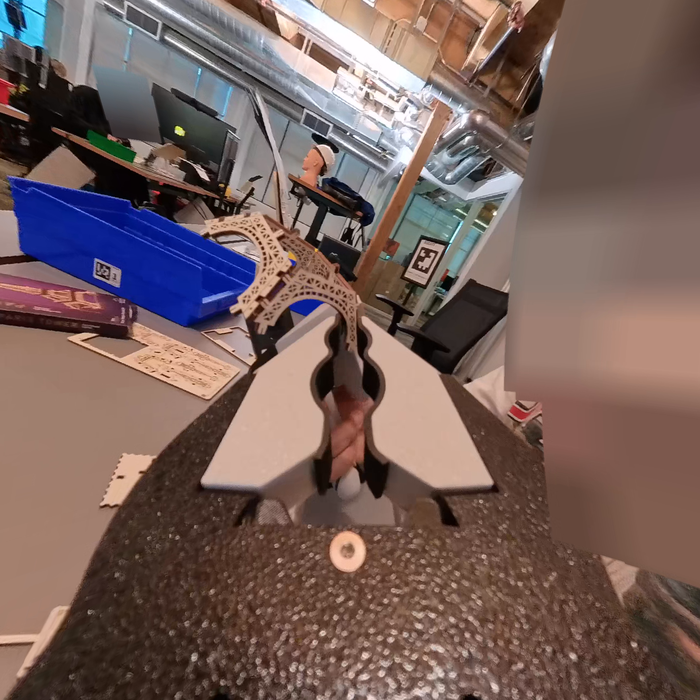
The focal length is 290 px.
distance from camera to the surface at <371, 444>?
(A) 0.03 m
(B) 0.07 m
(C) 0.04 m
B
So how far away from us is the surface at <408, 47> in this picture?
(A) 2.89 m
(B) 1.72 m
A
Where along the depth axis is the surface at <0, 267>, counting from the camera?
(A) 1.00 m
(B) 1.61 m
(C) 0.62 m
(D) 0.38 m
D
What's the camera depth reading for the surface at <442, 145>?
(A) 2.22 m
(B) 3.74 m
B
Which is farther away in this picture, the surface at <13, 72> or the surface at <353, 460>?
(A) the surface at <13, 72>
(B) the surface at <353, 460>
A
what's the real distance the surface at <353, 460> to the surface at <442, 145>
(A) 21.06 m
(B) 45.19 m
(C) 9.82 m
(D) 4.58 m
D
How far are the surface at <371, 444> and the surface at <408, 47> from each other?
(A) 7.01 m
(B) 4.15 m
B
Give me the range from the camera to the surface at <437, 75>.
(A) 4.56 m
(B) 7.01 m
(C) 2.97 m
C
